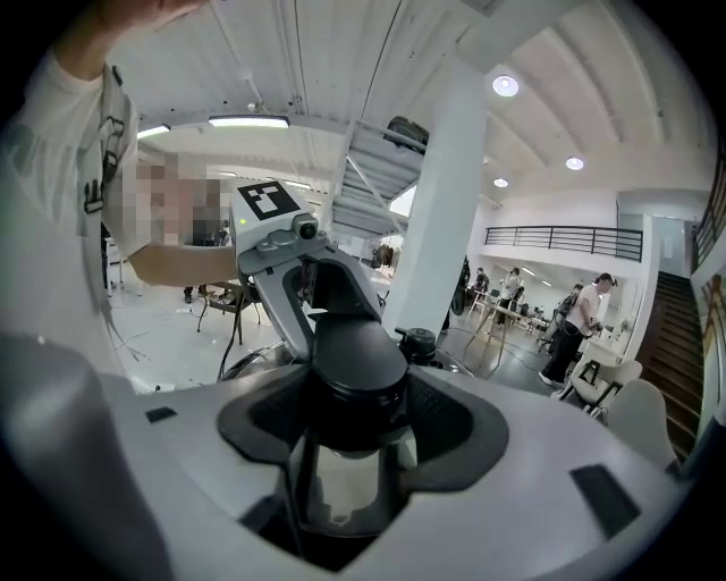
Ranking the spot at <348, 202> and the spot at <284, 192> by distance from the camera, which comes out farther? Reply in plain English.
The spot at <348, 202> is deeper.

Could you estimate how far the spot at <234, 217> is from the camera? Reply in plain English.
13.4 cm or so.

How distant is the spot at <386, 137> from the spot at <348, 202>? Reply in plain English.
It comes to 46.4 cm.

In terms of depth, which comes first from the camera: the spot at <386, 137> or the spot at <412, 377>? Reply in plain English.
The spot at <412, 377>.

Distance between the spot at <412, 377> and the spot at <234, 217> please
Reply in plain English.
About 19.3 cm, straight-line.

What depth would a depth sensor at the camera report for the spot at <373, 300>? Reply in plain English.
Depth: 17.0 cm.

Let me know whether the spot at <213, 312> is farther from the camera than 370 cm. (Y/N)
N

What's the as-the-crow-flies distance from the spot at <213, 312> to the spot at <373, 300>? Reply in plain English.
Roughly 255.9 cm in a straight line.

